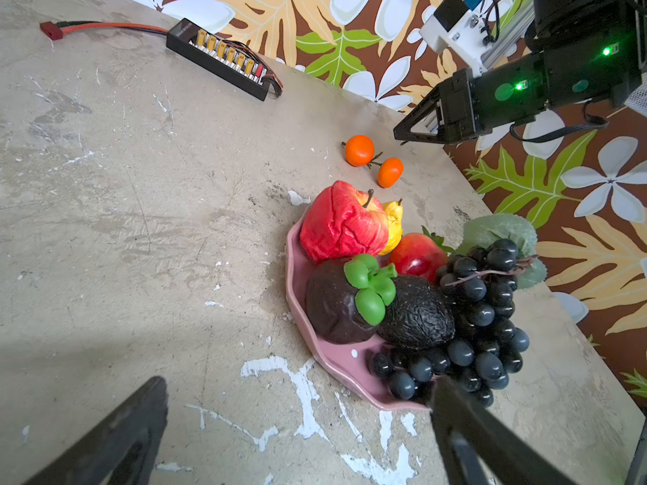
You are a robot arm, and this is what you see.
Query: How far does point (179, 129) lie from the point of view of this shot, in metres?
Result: About 0.268 m
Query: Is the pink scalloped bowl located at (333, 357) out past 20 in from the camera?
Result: No
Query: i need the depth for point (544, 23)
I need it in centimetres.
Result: About 27.1 cm
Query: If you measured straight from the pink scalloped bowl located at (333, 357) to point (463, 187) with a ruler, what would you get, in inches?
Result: About 22.7 in
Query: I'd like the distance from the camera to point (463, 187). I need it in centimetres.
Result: About 65.5 cm
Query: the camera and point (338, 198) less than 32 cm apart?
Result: Yes
